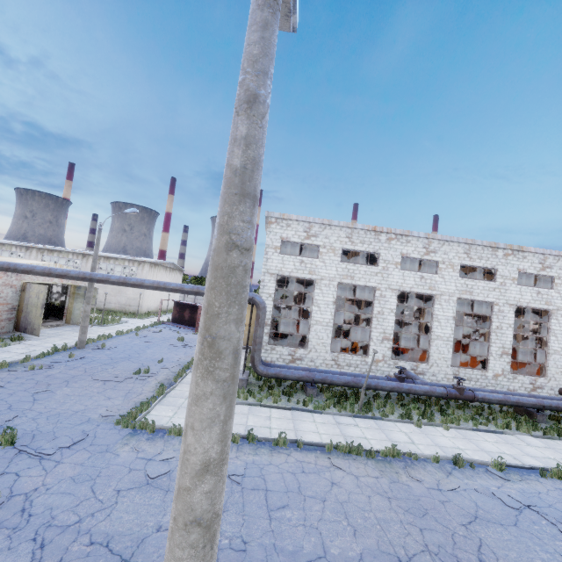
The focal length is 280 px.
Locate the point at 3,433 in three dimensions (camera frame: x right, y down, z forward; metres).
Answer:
(-8.15, 4.48, 8.27)

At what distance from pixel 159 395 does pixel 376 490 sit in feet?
32.3

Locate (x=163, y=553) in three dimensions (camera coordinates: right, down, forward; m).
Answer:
(-2.34, 5.45, 5.61)

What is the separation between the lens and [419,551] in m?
6.41

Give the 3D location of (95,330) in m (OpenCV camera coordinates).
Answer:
(-17.45, 4.66, 26.41)

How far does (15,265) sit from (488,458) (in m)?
24.5

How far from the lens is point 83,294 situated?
2736 centimetres

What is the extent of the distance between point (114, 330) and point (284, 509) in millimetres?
26197

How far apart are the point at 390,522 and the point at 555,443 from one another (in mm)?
12410

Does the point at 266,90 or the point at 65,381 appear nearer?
the point at 266,90

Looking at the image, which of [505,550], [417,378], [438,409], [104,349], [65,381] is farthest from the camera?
[104,349]

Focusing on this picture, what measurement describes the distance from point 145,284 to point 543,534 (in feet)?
58.7

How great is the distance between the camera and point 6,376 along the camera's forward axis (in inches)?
525

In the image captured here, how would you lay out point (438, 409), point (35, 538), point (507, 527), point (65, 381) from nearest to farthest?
point (35, 538) < point (507, 527) < point (65, 381) < point (438, 409)

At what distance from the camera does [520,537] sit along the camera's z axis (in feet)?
23.7

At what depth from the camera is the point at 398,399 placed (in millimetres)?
16812

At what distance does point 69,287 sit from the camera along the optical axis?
27500 mm

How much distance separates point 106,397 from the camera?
1241 cm

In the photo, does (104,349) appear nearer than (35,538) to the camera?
No

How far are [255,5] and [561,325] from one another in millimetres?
28914

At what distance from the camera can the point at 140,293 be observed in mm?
37812

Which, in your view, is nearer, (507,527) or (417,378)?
(507,527)

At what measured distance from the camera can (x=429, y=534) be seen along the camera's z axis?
6.97 m
